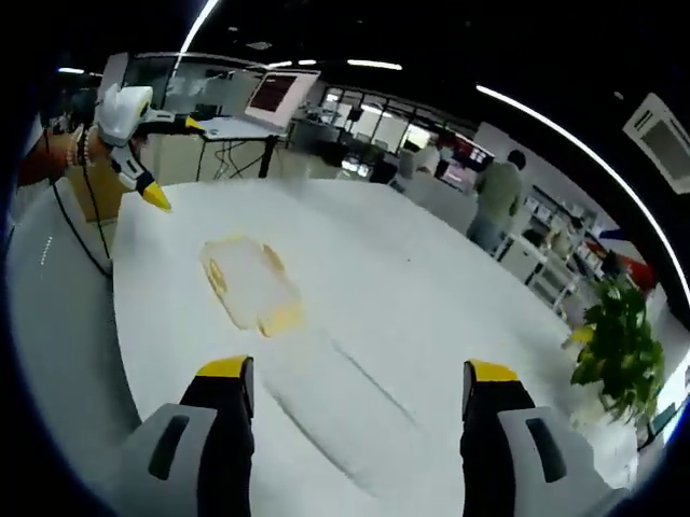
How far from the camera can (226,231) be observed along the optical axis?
38.7cm

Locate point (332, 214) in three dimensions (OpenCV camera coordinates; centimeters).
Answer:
(-5.9, -13.0, 61.5)

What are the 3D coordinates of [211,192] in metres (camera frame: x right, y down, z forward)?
(-0.364, -0.180, 0.484)

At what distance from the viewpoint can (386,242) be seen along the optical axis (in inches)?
23.52

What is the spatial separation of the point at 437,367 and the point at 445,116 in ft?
20.05

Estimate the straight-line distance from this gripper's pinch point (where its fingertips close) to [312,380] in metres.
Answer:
0.14

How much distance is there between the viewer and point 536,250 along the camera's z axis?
2369 mm

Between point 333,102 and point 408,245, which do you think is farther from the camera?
point 333,102

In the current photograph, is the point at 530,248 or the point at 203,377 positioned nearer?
the point at 203,377

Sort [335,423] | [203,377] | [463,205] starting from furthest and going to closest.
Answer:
[463,205] → [335,423] → [203,377]

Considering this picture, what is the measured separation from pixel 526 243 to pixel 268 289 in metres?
3.09

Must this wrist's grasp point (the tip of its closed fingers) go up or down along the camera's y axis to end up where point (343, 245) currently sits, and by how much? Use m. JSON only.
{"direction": "up", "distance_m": 0.093}

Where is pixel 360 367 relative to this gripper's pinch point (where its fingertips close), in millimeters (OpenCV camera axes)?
(-3, 79, 142)

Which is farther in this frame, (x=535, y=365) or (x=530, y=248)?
(x=530, y=248)

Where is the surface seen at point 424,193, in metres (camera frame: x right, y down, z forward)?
(0.447, -0.441, 1.368)

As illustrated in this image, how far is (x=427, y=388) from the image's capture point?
27.4 centimetres

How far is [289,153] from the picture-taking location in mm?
4250

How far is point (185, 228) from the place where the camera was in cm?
34.2

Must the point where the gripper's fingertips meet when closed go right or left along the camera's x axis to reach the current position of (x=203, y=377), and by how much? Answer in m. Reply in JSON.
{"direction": "left", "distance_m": 0.079}

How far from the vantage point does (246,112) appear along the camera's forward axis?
0.70 m

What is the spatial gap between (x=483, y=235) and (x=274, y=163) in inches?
127.95

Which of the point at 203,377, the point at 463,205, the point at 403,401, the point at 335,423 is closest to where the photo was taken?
the point at 203,377

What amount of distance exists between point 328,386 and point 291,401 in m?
0.05

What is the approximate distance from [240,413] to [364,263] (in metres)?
0.42

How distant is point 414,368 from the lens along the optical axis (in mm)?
295

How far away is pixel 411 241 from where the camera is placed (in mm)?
671

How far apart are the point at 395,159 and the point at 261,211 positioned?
4.78 m
